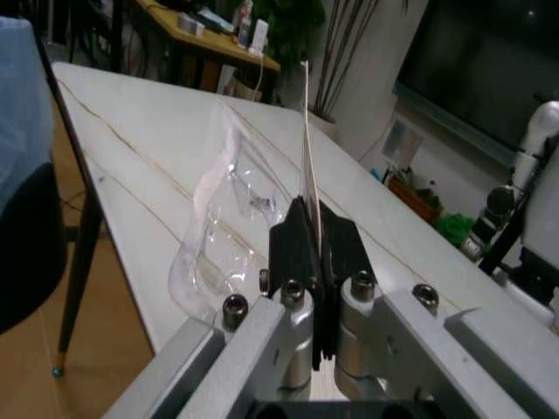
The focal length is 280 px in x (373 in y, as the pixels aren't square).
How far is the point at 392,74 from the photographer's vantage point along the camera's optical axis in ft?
7.749

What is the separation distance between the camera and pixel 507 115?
1.793 metres

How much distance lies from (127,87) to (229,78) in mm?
2606

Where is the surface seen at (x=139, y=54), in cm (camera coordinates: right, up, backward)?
(-102.4, 88.7, -211.1)

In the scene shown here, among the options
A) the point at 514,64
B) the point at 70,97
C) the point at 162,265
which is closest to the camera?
the point at 162,265

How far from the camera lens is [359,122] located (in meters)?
2.595

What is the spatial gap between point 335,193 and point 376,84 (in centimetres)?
209.4

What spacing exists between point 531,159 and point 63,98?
3.484 ft

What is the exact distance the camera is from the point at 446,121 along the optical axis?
79.91 inches

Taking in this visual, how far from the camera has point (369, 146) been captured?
2549 mm

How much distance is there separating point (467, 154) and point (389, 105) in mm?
664

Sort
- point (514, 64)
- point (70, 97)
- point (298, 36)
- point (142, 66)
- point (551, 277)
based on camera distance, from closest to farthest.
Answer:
point (70, 97) → point (551, 277) → point (514, 64) → point (142, 66) → point (298, 36)

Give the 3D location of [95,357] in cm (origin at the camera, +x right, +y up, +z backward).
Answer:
(-65.0, -39.2, -101.5)

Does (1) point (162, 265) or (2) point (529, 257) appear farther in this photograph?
(2) point (529, 257)

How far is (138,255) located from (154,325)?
7.9 centimetres

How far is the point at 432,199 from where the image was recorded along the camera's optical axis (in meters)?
1.979

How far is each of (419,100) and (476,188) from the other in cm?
63.2

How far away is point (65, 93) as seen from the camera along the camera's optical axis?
1.656ft

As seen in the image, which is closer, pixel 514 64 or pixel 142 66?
pixel 514 64

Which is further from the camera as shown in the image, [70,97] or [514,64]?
[514,64]

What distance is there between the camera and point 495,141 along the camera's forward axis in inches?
72.74

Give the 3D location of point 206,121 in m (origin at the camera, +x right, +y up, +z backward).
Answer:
(-0.164, 0.160, -0.670)

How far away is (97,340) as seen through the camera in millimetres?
1053
